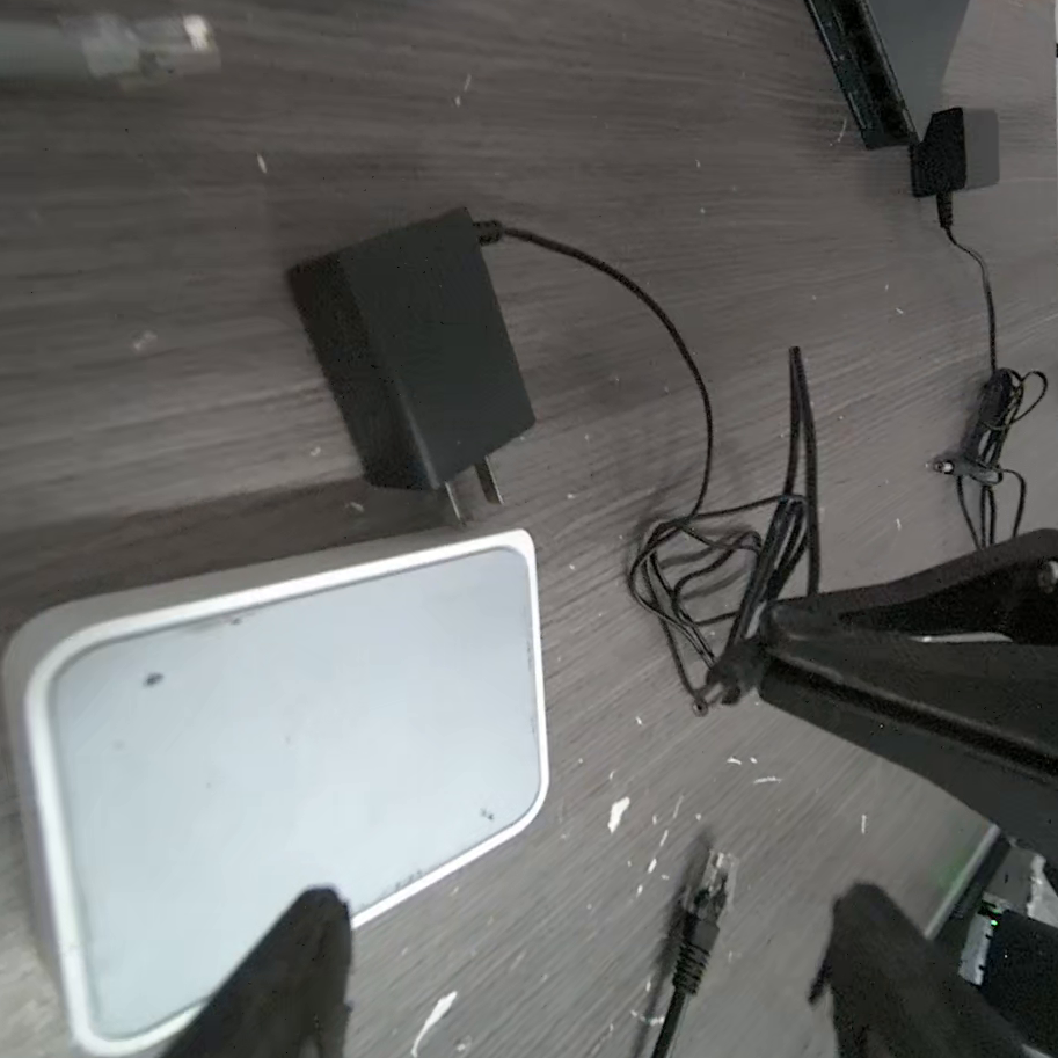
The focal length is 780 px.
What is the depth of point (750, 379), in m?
0.29
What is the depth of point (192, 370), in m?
0.15
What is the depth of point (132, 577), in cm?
14.8
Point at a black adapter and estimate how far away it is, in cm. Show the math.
Position in the image: (405, 322)
Edges: (337, 402), (511, 344)
Size in the image = √((511 − 337)² + (402 − 344)²) = 183 px
Physical size ≈ 4.0 cm
Depth = focal length × physical size ÷ size in the image = 780 × 4.0 ÷ 183 = 17.0 cm
